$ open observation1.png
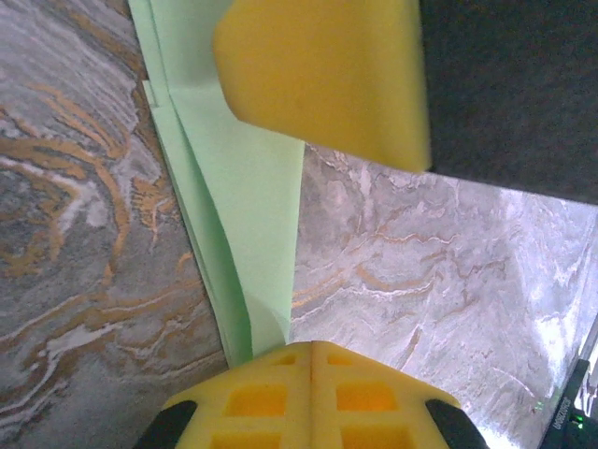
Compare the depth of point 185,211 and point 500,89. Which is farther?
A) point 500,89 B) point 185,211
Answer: B
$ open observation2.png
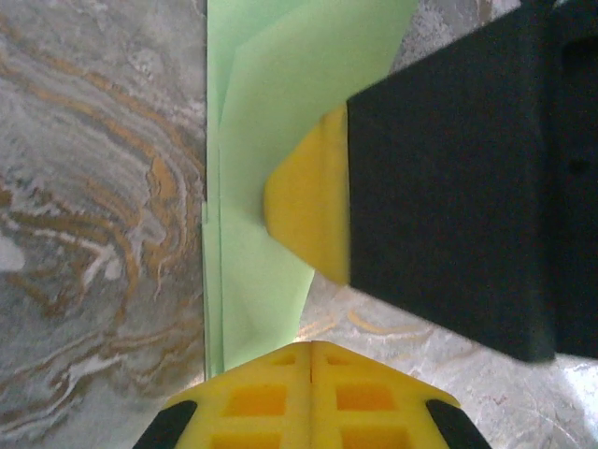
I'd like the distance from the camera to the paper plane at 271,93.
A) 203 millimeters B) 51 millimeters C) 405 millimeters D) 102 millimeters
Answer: D
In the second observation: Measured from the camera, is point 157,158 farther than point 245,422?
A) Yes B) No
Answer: A
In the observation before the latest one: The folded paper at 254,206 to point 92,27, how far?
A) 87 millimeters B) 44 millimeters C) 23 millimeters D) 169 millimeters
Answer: B
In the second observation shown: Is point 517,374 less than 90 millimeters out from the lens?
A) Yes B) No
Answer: B
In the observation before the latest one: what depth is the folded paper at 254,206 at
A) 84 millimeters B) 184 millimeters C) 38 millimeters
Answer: A
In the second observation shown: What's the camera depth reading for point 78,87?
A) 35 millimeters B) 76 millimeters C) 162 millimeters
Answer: B
